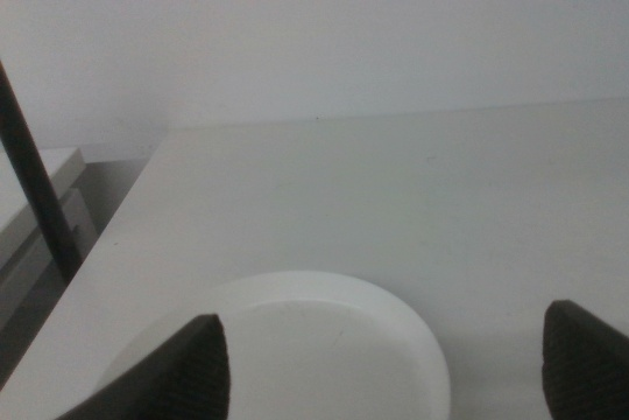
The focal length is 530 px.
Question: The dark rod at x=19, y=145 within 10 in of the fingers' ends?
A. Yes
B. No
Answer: B. No

